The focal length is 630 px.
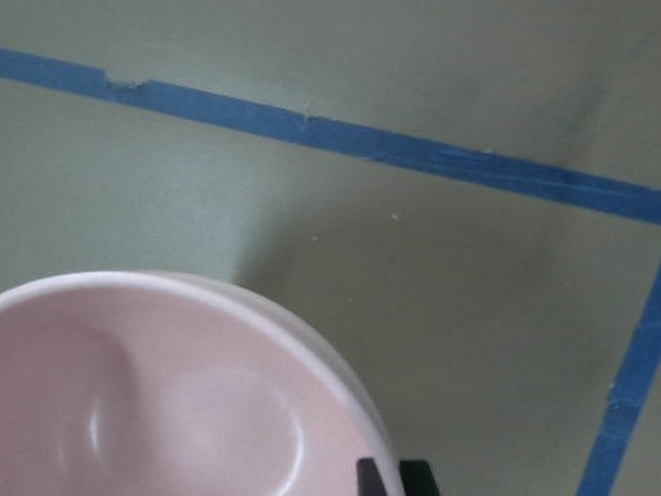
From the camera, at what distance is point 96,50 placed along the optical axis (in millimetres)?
213

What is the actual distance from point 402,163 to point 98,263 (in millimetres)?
117

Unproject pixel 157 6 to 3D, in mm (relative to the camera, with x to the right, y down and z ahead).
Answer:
(-55, -77, 205)

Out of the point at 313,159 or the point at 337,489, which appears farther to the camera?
the point at 313,159

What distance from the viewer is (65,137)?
0.223 m

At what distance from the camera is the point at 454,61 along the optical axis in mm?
185

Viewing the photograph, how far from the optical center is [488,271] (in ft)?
0.640

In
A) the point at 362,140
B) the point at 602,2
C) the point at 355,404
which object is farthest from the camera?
the point at 362,140

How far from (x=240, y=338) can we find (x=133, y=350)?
3.3cm

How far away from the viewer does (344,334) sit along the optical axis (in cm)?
21.1

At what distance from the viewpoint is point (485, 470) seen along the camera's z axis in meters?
0.209

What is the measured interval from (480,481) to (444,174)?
0.105 m

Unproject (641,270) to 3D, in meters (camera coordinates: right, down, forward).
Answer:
(0.092, 0.007, 0.184)

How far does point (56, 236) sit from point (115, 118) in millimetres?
51

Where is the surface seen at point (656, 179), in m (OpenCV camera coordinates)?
(0.093, -0.020, 0.178)

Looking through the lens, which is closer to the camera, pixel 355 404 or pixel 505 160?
pixel 355 404

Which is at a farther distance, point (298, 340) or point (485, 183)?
point (485, 183)

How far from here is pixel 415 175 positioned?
19.5cm

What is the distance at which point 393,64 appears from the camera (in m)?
0.190

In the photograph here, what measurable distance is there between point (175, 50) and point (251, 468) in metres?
0.136

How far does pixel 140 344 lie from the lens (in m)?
0.189

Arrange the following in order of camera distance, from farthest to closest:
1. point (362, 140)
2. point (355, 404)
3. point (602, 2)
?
point (362, 140)
point (602, 2)
point (355, 404)

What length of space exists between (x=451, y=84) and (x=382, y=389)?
10.1 centimetres
